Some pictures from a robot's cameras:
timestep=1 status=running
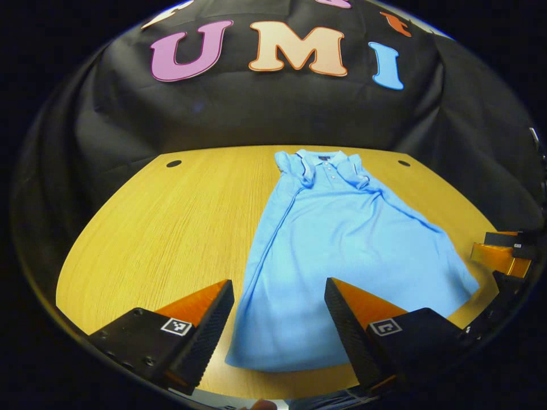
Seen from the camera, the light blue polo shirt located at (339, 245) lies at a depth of 237mm.
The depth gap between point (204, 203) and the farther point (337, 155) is 166mm.
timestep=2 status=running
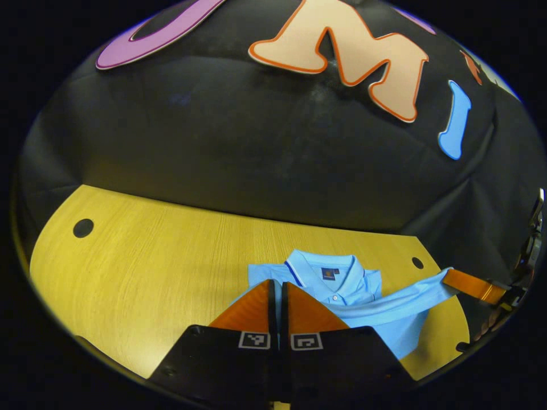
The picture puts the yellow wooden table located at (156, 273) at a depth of 200mm.
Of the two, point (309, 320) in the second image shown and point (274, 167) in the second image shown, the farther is point (274, 167) in the second image shown.
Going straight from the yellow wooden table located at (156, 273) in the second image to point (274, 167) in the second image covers 261mm.
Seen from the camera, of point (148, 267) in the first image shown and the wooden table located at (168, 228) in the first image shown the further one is the wooden table located at (168, 228) in the first image shown.
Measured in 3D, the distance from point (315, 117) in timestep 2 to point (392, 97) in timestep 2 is 156mm.
